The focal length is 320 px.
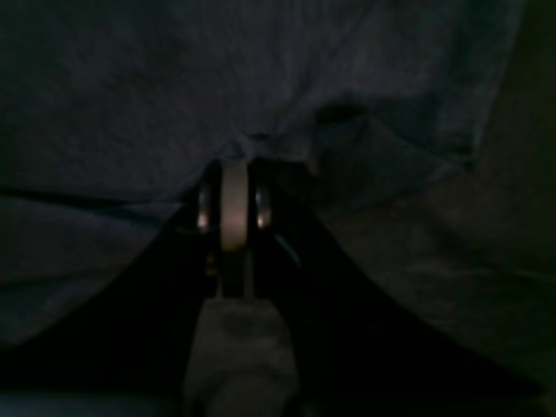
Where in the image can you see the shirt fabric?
[102,87]

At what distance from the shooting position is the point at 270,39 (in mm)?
128

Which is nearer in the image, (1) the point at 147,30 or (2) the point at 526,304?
(1) the point at 147,30

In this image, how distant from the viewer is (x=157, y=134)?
142 mm

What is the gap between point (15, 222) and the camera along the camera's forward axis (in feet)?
0.49

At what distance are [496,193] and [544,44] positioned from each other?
5.9cm

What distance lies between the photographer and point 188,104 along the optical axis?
0.452 feet

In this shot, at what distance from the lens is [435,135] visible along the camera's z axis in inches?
5.75

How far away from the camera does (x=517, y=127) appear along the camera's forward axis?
0.465 ft

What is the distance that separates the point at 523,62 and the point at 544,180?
5.1cm

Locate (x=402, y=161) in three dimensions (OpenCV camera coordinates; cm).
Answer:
(5.3, -2.0, 14.4)

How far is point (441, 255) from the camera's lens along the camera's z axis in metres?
0.16

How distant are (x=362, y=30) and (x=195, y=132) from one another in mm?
80

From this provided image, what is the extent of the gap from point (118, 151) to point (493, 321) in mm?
208

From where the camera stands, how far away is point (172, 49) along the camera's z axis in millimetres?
129

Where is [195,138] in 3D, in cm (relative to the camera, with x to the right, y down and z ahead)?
(-3.8, -3.2, 14.3)
